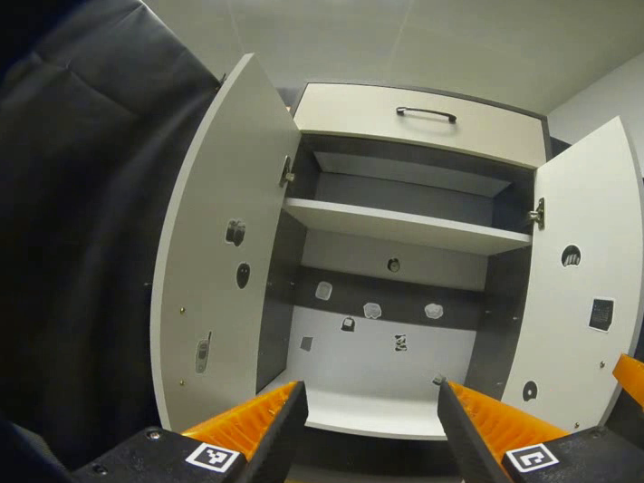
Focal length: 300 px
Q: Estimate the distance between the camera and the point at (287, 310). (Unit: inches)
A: 26.7 inches
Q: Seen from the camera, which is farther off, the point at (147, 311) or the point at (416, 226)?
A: The point at (147, 311)
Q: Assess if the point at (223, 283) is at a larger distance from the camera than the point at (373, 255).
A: No
